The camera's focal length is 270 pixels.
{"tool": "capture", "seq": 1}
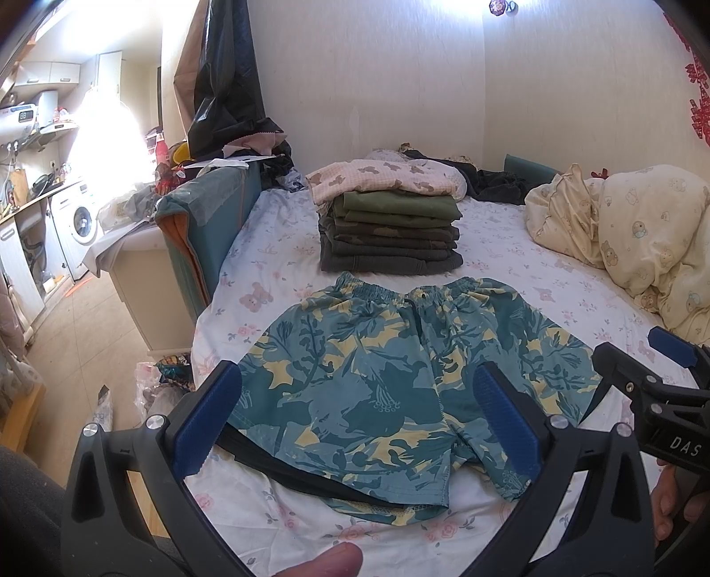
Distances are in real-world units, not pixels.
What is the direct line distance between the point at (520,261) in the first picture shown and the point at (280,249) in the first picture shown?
Around 62.3 cm

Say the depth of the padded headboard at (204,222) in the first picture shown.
Around 42.1 cm

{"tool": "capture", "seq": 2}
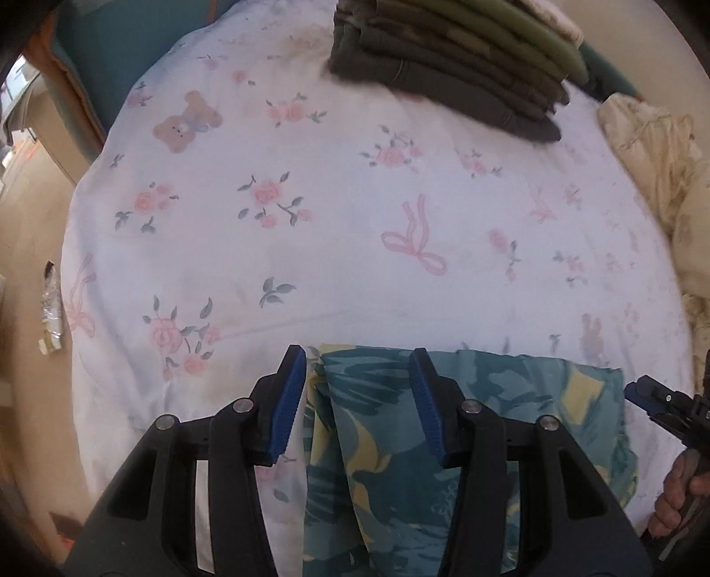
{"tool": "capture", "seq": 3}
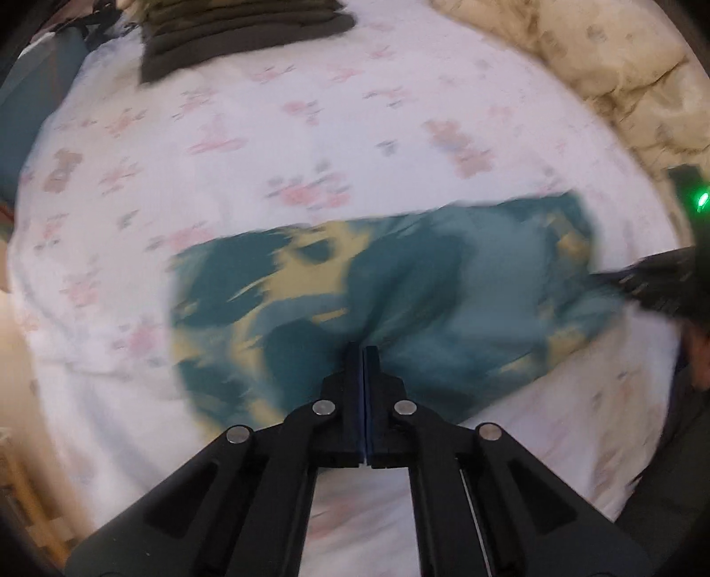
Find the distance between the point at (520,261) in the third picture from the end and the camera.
Around 63.8 cm

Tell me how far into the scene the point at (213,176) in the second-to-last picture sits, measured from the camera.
Around 17.6 cm

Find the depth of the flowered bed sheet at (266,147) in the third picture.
Around 19.9 cm

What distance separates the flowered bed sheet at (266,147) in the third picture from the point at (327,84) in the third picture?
Around 11.7 cm

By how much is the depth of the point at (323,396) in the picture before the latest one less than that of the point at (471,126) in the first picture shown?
137.6 cm

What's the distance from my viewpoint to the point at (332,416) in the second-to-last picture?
Around 13.2 cm

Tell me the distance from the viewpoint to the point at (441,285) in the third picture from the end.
Around 55.1 cm

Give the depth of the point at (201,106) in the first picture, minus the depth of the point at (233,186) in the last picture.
55.7 cm

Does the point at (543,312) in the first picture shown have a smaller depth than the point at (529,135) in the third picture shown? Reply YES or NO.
NO

